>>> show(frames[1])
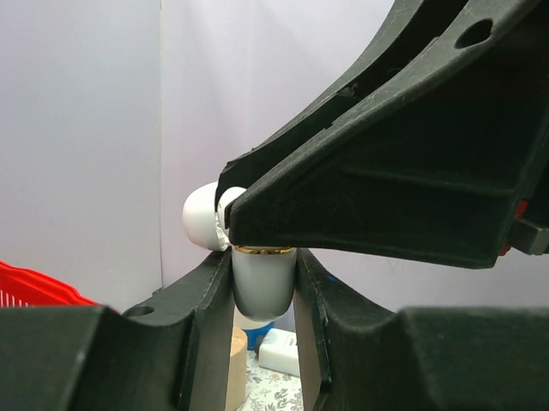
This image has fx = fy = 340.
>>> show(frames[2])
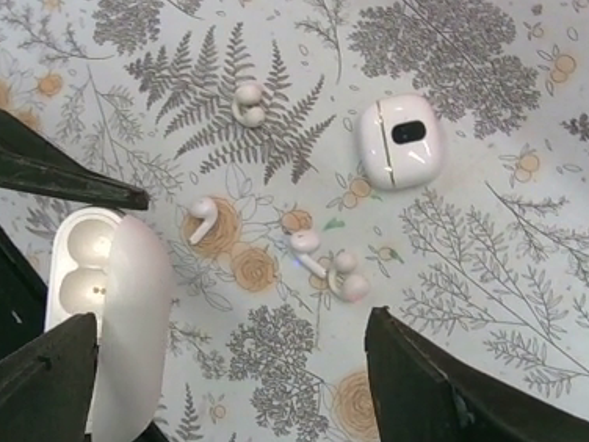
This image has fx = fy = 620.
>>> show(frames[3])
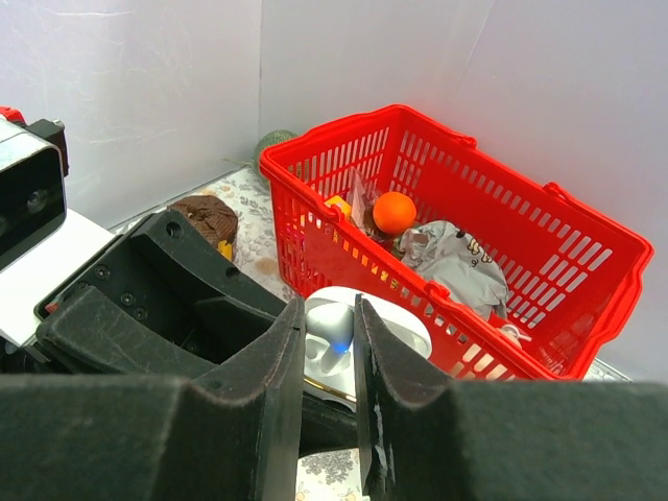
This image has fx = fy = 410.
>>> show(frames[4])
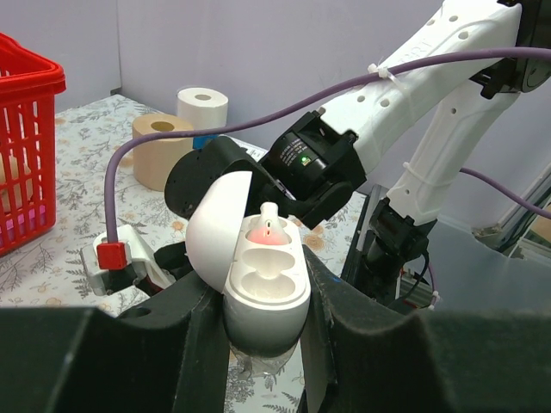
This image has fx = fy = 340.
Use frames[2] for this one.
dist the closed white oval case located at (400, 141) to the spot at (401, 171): 0.017m
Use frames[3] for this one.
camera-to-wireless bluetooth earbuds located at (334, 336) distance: 0.145m
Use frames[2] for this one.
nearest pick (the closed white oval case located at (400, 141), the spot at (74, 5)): the closed white oval case located at (400, 141)
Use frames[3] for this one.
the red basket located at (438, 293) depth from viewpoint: 0.408m
